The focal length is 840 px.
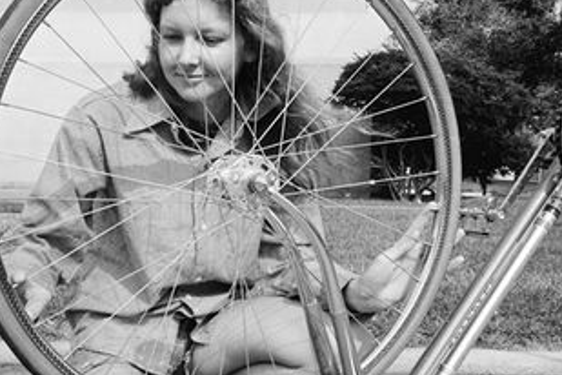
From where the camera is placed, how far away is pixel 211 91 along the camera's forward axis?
1.91 metres

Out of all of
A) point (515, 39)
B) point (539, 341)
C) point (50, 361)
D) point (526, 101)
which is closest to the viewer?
point (50, 361)

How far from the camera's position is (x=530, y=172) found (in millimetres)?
1833

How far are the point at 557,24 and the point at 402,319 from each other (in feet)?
65.1

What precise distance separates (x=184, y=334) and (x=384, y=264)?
61 centimetres

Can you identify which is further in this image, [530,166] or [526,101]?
[526,101]

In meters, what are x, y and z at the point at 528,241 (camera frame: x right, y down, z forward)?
(0.52, 0.11, 1.76)

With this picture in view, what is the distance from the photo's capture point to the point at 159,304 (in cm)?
207

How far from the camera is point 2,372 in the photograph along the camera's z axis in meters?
3.15

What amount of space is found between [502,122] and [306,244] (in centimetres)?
1279

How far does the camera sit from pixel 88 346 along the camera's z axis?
2.01m

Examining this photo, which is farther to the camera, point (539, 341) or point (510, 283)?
point (539, 341)

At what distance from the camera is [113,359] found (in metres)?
1.98

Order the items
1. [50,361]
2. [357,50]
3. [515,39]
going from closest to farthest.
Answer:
[50,361] → [357,50] → [515,39]

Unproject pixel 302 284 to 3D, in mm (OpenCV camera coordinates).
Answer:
(42, 189, 1625)

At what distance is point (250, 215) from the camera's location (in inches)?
62.5

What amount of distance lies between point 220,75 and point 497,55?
751 inches

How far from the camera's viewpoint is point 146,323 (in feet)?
6.77

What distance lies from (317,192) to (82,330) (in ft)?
2.16

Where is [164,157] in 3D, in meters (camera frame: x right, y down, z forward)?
(-0.27, -0.07, 1.97)

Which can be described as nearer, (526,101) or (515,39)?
(526,101)

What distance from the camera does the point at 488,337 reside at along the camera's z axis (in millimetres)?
3593

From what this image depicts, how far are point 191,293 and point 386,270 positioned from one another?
54cm
